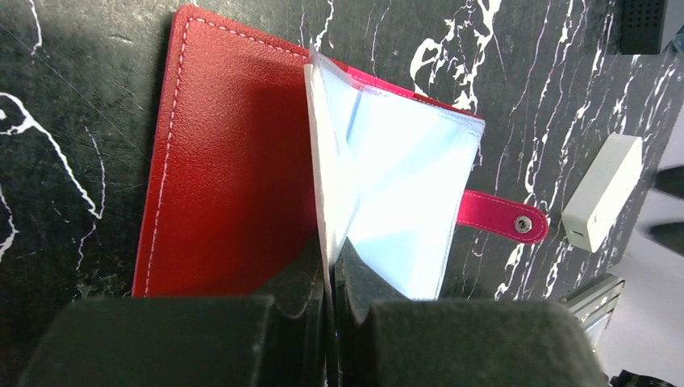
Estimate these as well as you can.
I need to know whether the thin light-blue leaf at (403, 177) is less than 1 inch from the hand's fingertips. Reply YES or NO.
NO.
